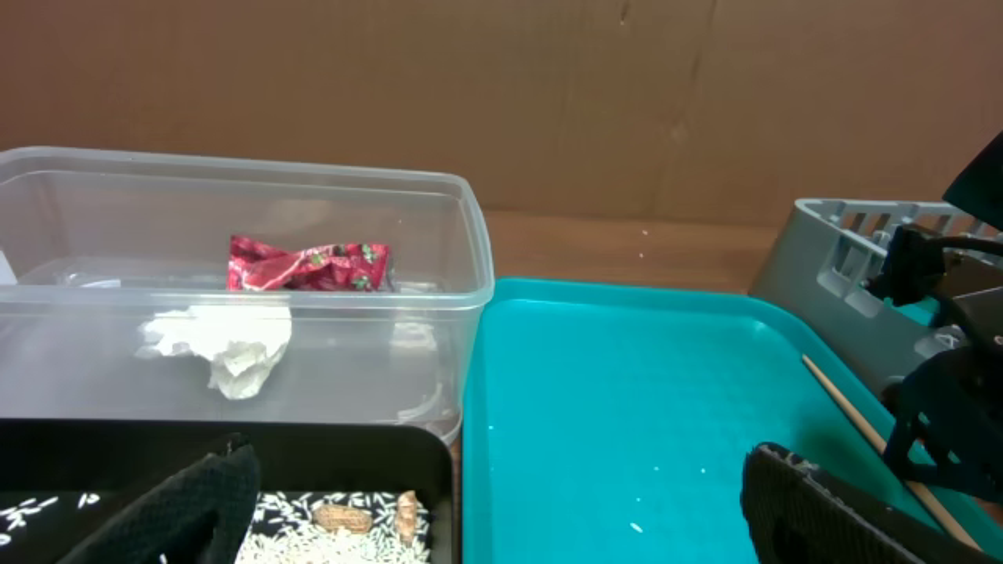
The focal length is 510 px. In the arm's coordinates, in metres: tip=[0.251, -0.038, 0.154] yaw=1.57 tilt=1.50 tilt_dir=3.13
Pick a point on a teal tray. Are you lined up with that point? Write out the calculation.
Teal tray: at (635, 383)
Going straight down, the gripper lands: below the picture
Gap right in the picture ≈ 0.121 m
Gap up in the picture ≈ 0.222 m
Picture right, in the arm's axes = (cos(yaw), sin(yaw)) = (cos(1.57), sin(1.57)) = (0.001, 1.000)
Picture up, in the arm's axes = (-sin(yaw), cos(yaw)) = (-1.000, 0.001)
Move = gap right × picture right + gap up × picture up = 0.121 × (0.001, 1.000) + 0.222 × (-1.000, 0.001) = (-0.222, 0.121) m
New position = tip + move = (0.251, -0.038) + (-0.222, 0.121) = (0.029, 0.083) m
Distance to move = √((-0.222)² + 0.121²) = 0.253 m
Lined up (within 0.02 m)? 0.253 ≥ 0.02, so no
